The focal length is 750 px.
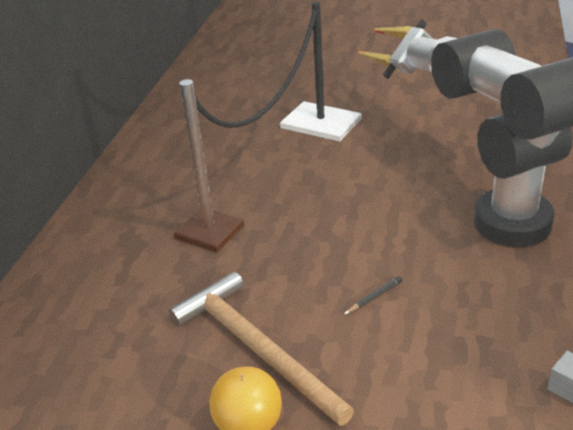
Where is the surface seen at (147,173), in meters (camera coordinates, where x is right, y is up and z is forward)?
(-0.251, 0.074, 1.341)

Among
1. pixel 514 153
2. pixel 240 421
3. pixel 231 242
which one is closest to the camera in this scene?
pixel 240 421

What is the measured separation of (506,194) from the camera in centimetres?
108.8

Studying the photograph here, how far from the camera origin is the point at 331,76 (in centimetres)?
160.9

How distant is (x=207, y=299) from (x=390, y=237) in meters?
0.30

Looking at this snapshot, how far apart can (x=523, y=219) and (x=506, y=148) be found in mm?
134

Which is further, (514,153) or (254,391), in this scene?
(514,153)

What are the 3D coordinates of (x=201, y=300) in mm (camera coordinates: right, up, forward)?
(-117, -118, 1023)

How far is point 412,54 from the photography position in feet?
4.11

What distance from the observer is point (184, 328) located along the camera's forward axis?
39.93 inches

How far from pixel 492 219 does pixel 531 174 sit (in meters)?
0.09

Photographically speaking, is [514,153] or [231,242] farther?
[231,242]

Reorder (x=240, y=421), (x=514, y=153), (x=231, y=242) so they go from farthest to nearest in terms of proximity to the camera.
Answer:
(x=231, y=242), (x=514, y=153), (x=240, y=421)

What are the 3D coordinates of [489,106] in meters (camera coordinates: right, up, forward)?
(0.392, 0.211, 1.457)

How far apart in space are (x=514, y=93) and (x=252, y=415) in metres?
0.53

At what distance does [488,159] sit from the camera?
3.525ft

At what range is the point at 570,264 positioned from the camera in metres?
1.07

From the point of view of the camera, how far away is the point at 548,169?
4.161ft

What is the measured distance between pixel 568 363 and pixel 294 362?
32.1 centimetres

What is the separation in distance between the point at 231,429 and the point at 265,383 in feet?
0.20

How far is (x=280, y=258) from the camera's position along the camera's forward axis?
1124 millimetres

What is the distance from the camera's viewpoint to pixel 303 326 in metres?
1.00
